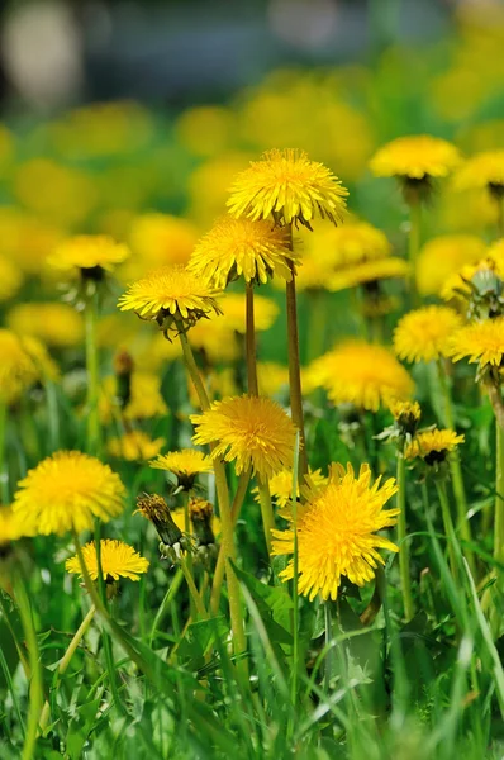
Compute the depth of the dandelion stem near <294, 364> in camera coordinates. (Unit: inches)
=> Around 22.4 in.
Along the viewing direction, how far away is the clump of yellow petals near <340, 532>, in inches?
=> Around 21.4 in.
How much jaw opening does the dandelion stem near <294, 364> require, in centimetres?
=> Around 0.3 cm.
